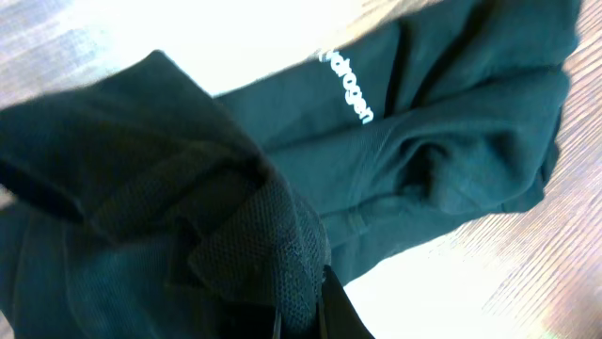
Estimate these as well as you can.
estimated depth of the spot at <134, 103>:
6 inches.
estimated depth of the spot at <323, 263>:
4 inches.
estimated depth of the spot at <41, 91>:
6 inches.
